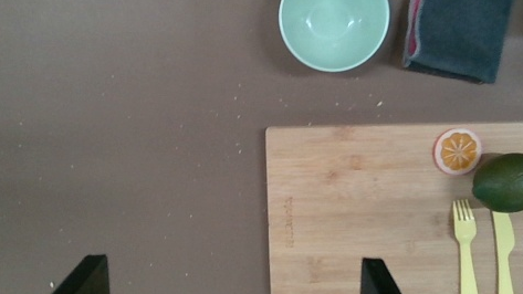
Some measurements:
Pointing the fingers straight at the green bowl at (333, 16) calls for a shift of 9.2 cm right and 13.3 cm up.
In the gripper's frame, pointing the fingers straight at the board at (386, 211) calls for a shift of 16.3 cm right and 10.7 cm down.
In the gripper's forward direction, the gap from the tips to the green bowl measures 35.5 cm.
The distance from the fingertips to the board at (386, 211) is 40.8 cm.
